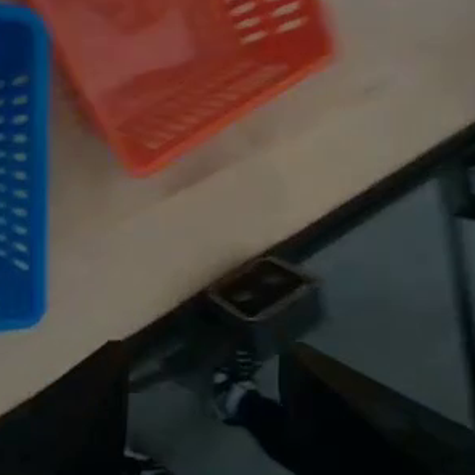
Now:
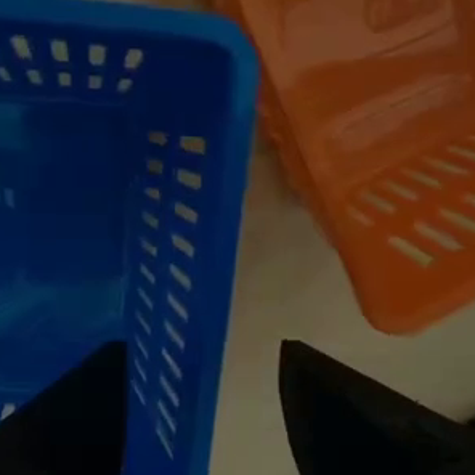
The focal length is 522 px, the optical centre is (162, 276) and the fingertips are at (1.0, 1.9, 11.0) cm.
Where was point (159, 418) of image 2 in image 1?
[14, 266]
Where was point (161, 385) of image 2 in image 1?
[14, 247]
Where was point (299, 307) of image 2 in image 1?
[99, 193]
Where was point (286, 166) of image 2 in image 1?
[80, 106]
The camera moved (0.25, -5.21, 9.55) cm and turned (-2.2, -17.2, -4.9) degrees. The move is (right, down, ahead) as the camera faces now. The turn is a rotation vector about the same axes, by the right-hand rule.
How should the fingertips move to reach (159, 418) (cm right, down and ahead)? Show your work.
Same point in image 1: (14, 266)
Lens distortion: small
Without the rotation = (14, 266) rotated by (2.2, 17.2, 4.9) degrees = (176, 241)
Shift in y = 241 - 418 = -177 px
Pixels from centre = 241 - 276 = -35 px
Depth = (focal length · move down - pixels from centre · move ahead) / shift = (522 · (-5.21) - (-35) · 9.55) / (-177) = (-2719.62 - (-334.25)) / (-177) = -2385.37 / (-177) = 13.5 cm
Right of the camera = (x - centre x) · depth / focal length = (159 - 162) · 13.5 / 522 = -0.1 cm
Down from the camera = (y - centre y) · depth / focal length = (418 - 276) · 13.5 / 522 = 3.7 cm
From the fingertips = (right, down, depth) - fingertips = (-0.1, 3.7, 13.5) - (1.0, 1.9, 11.0) = (-1.1, 1.8, 2.5) cm
Between the fingers? no
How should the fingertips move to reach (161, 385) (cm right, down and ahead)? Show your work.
Same point in image 1: (14, 247)
Lens distortion: small
Without the rotation = (14, 247) rotated by (2.2, 17.2, 4.9) degrees = (178, 223)
Shift in y = 223 - 385 = -162 px
Pixels from centre = 223 - 276 = -53 px
Depth = (focal length · move down - pixels from centre · move ahead) / shift = (522 · (-5.21) - (-53) · 9.55) / (-162) = (-2719.62 - (-506.15)) / (-162) = -2213.47 / (-162) = 13.7 cm
Right of the camera = (x - centre x) · depth / focal length = (161 - 162) · 13.7 / 522 = 0.0 cm
Down from the camera = (y - centre y) · depth / focal length = (385 - 276) · 13.7 / 522 = 2.9 cm
From the fingertips = (right, down, depth) - fingertips = (0.0, 2.9, 13.7) - (1.0, 1.9, 11.0) = (-1.0, 1.0, 2.7) cm
Between the fingers? no
